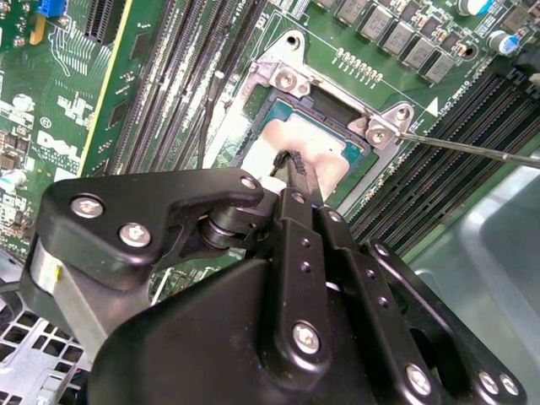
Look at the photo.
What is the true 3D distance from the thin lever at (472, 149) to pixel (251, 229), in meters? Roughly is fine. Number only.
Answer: 0.08
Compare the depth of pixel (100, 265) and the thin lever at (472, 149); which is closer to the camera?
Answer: pixel (100, 265)
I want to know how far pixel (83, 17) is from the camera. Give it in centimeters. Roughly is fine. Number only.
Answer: 13
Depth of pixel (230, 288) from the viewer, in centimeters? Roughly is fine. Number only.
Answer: 8
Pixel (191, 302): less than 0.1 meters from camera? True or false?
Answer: true
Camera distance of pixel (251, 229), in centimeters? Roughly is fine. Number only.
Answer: 12
